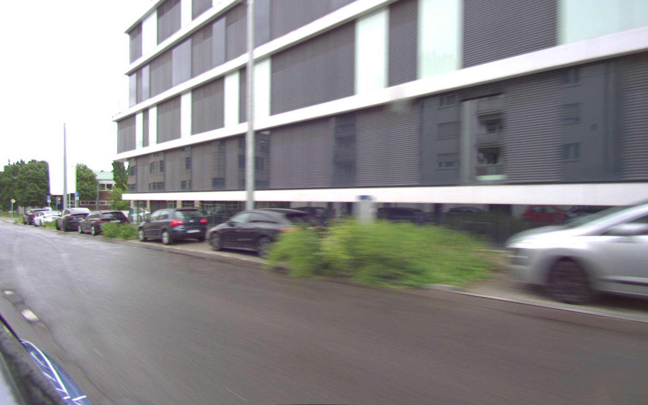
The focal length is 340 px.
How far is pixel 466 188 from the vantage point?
10.4m

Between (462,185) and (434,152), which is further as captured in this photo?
(434,152)

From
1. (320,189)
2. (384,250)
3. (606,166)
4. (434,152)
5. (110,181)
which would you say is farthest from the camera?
(110,181)

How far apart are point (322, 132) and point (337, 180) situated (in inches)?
88.9

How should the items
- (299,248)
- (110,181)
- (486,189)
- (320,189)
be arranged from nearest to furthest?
(299,248), (486,189), (320,189), (110,181)

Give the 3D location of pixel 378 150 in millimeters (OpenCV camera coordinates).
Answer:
(2272, -1901, 12828)

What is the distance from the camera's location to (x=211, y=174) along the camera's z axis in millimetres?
20792

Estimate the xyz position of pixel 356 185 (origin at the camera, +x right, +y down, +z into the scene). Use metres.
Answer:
(1.50, -0.62, 13.52)

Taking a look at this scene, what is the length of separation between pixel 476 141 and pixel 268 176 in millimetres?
9605

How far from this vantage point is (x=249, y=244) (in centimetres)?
1024

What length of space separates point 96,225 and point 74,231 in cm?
705

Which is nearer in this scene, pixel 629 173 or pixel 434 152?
pixel 629 173

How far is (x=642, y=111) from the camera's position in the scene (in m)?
8.03

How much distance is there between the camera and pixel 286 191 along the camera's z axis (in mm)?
15783

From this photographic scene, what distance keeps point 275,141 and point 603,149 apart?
12.6 m

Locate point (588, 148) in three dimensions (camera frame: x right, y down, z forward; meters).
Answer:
(6.96, -1.33, 8.69)

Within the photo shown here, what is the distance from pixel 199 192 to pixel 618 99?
65.8 feet

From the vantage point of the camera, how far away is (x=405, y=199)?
11.7 m

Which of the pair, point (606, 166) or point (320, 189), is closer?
point (606, 166)

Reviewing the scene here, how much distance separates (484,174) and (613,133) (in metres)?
3.21

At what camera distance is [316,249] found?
7.56m

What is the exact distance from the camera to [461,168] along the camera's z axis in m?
10.8

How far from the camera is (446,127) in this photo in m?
11.1
